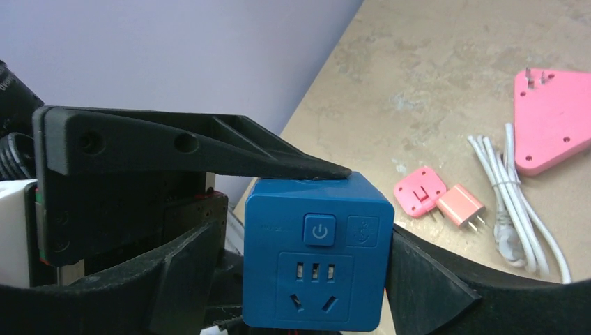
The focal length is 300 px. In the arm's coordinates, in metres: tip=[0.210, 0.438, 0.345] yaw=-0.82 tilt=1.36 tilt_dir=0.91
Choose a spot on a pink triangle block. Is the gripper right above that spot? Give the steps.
Pink triangle block: pixel (553, 104)
Where the gripper would land: (455, 289)
Offset right in the picture ≈ 0.161 m
Offset up in the picture ≈ 0.189 m
Picture right, in the arm's axes = (cos(yaw), sin(yaw)) = (cos(-0.82), sin(-0.82)) = (0.682, -0.731)
Picture up, in the arm's axes = (-sin(yaw), cos(yaw)) = (0.731, 0.682)
Move = offset right × picture right + offset up × picture up = 0.161 × (0.682, -0.731) + 0.189 × (0.731, 0.682) = (0.248, 0.011) m
Goal = tip + move = (0.210, 0.438) + (0.248, 0.011) = (0.458, 0.449) m
Length of the move = √(0.248² + 0.011²) = 0.248 m
Lined up (within 0.02 m)? 0.248 ≥ 0.02, so no
